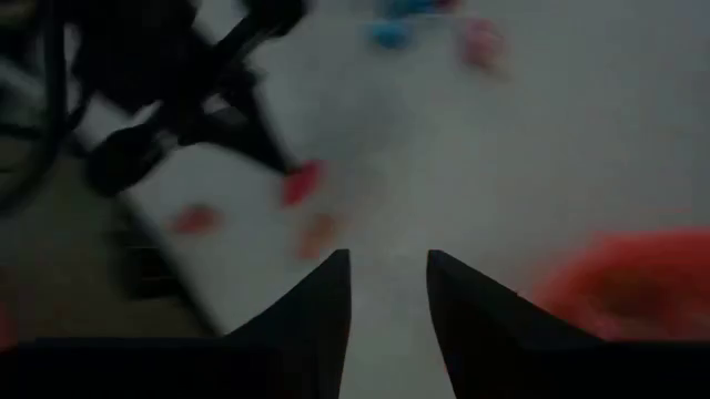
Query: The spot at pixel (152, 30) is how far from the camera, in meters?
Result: Somewhere near 0.198 m.
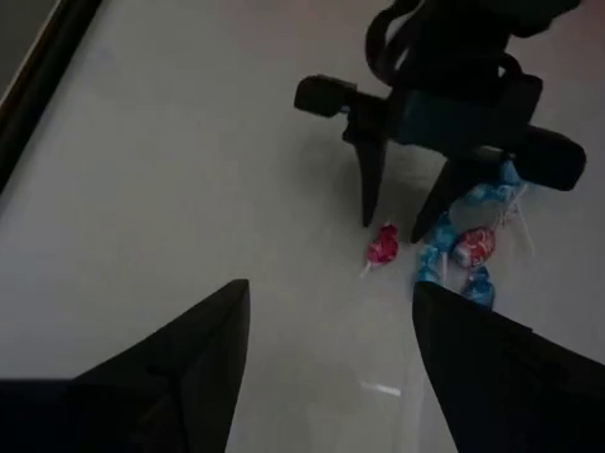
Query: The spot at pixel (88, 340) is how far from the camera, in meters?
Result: Somewhere near 0.288 m.
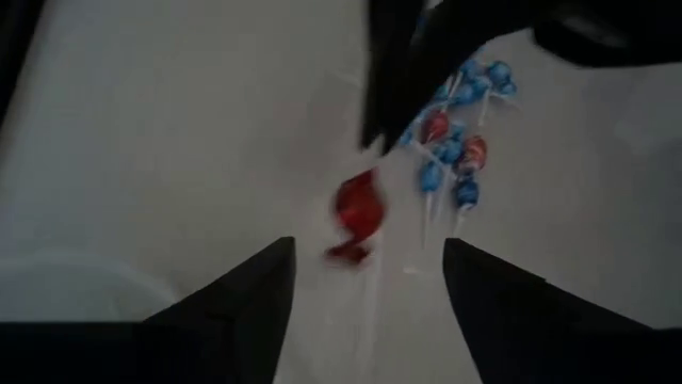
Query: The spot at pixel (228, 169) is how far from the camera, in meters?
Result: Somewhere near 0.288 m.
